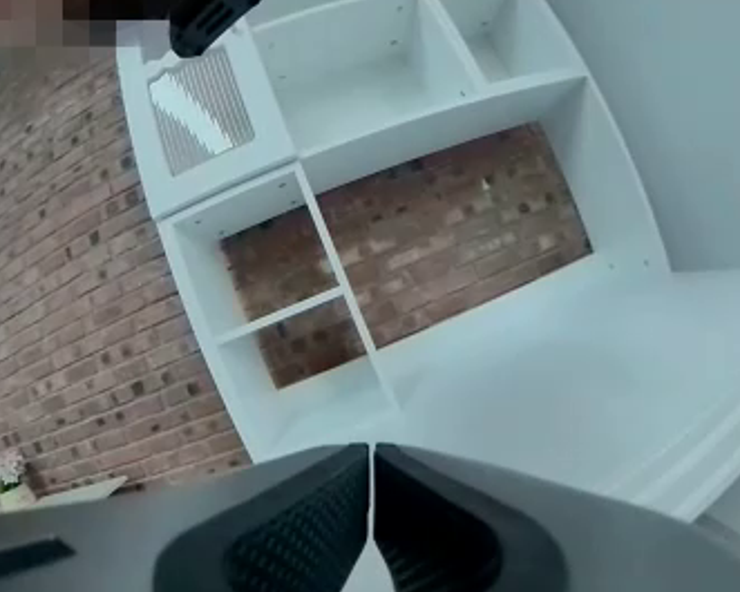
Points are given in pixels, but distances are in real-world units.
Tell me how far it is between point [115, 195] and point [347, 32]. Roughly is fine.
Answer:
796 millimetres
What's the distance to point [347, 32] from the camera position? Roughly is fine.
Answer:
666 millimetres
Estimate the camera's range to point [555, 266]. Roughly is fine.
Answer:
925 millimetres
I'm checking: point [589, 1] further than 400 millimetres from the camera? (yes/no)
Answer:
yes
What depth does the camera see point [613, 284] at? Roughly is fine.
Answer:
758 millimetres
